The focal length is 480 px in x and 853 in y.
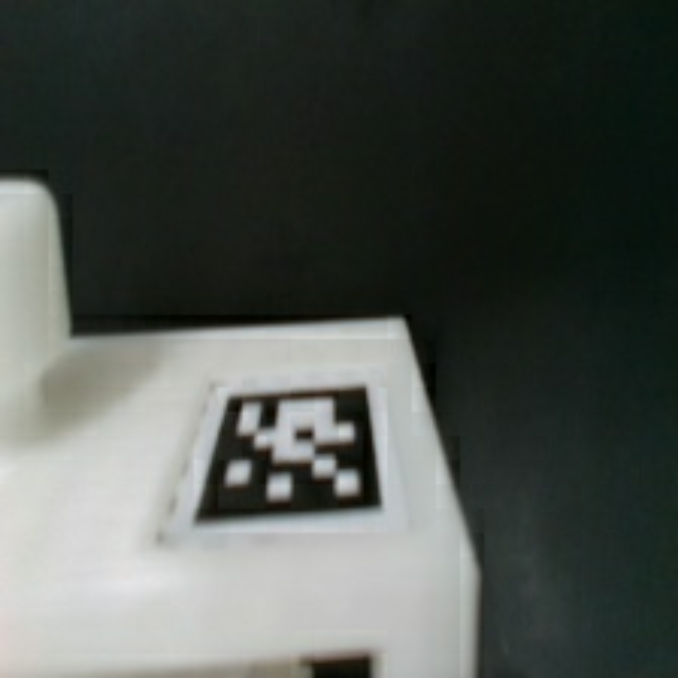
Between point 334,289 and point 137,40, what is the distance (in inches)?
1.65

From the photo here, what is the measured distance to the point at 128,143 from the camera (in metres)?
0.085

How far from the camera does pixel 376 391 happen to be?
0.075 meters

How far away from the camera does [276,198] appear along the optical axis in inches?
3.45

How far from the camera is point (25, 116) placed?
0.083m

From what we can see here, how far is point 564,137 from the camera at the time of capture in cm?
8.9

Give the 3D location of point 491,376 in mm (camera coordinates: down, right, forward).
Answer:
(5, 30, 95)

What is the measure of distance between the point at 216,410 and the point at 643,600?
9.6 cm

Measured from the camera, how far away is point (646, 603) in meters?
0.106

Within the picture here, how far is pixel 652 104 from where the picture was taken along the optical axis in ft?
0.291

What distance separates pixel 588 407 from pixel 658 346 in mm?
15

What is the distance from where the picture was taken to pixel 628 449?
10.0cm

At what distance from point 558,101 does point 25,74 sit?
94mm

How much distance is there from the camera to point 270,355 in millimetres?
84

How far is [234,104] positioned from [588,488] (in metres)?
0.083

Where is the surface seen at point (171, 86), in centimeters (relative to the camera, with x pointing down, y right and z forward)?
(-2.4, -3.0, 8.4)

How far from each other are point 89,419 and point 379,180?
0.173 ft

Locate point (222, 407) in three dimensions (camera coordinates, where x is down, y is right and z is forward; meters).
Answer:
(0.006, -0.019, 0.073)
